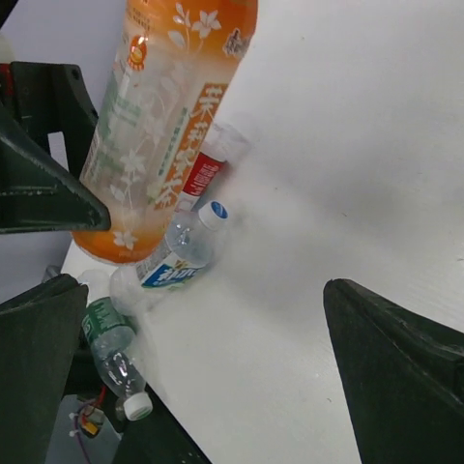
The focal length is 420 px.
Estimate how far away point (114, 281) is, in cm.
55.2
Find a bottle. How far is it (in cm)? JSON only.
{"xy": [187, 36], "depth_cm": 18.1}
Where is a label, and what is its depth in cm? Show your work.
Position in the image: (103, 319)
Opposite edges: (94, 302), (108, 331)
Size in pixels = sqrt((108 - 94)^2 + (331 - 302)^2) = 32 px
Actual size ≈ 4.5 cm
Depth = focal length * actual size / size in pixels = 420 * 4.5 / 32 = 59.1 cm
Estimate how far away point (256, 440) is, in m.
0.42
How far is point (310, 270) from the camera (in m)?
0.41
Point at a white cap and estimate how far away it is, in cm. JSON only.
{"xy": [137, 406], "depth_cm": 52.6}
